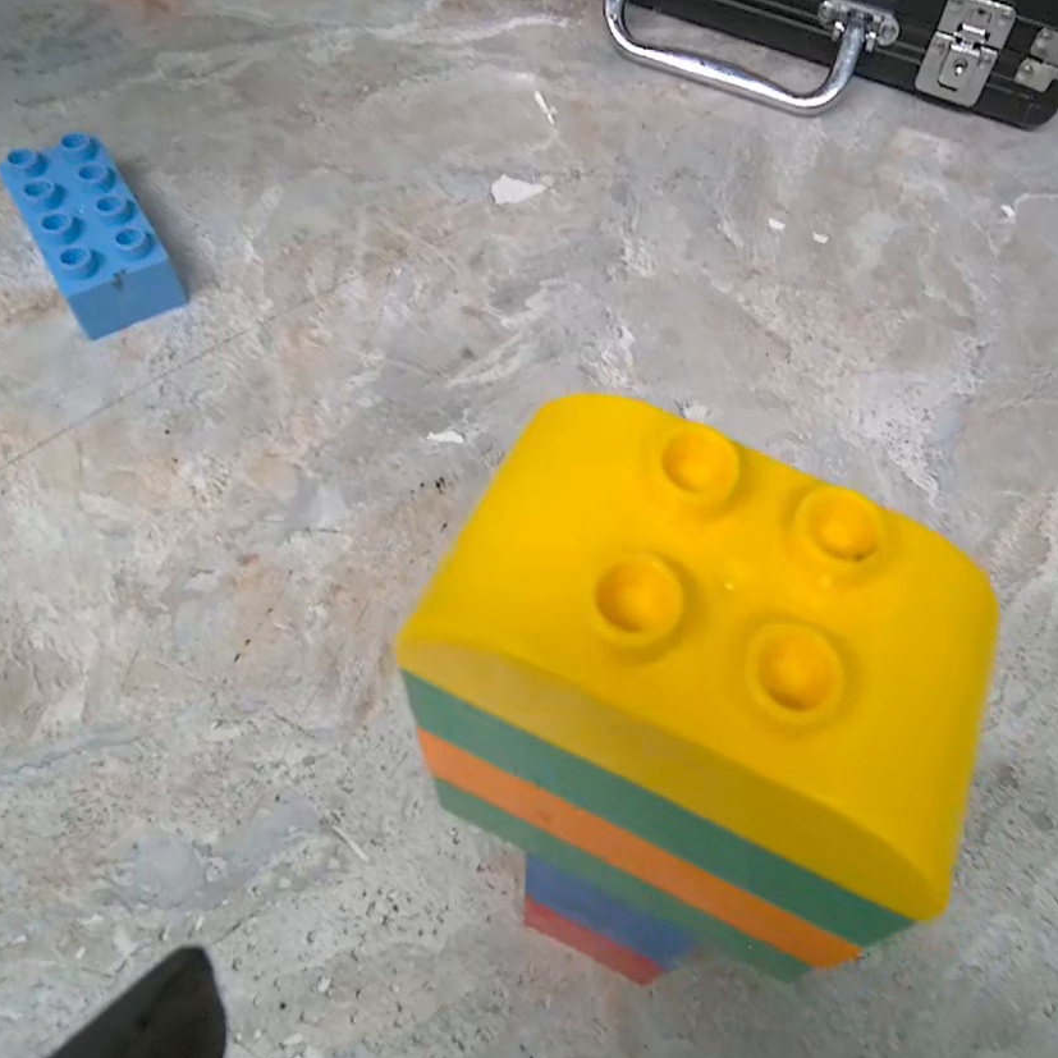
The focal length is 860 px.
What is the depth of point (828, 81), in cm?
37.2
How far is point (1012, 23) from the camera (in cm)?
35.6
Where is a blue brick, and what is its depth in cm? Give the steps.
Pixel: (105, 256)
Edges: (49, 148), (138, 320)
Size in pixels = sqrt((138 - 49)^2 + (320 - 148)^2) = 194 px
True size ≈ 6.6 cm
Distance from the camera = focal length * true size / size in pixels = 860 * 6.6 / 194 = 29.3 cm
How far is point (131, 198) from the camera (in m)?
0.280
